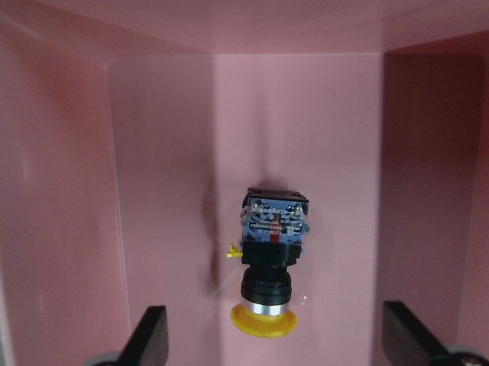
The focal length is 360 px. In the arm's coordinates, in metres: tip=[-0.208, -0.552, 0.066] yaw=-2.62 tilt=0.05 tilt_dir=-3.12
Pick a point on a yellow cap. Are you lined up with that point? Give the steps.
Yellow cap: pixel (258, 325)
Going straight down, the gripper lands at: (266, 284)
Gap right in the image ≈ -0.005 m
Gap up in the image ≈ -0.023 m
Image right, in the arm's axes = (cos(yaw), sin(yaw)) = (cos(-2.62), sin(-2.62)) = (-0.867, -0.498)
Image up, in the arm's axes = (-sin(yaw), cos(yaw)) = (0.498, -0.867)
Move = gap right × image right + gap up × image up = -0.005 × (-0.867, -0.498) + (-0.023) × (0.498, -0.867) = (-0.007, 0.022) m
Target = tip + move = (-0.208, -0.552) + (-0.007, 0.022) = (-0.215, -0.530) m
Distance to move = √((-0.007)² + 0.022²) = 0.023 m
Lined up (within 0.02 m)? 0.023 ≥ 0.02, so no
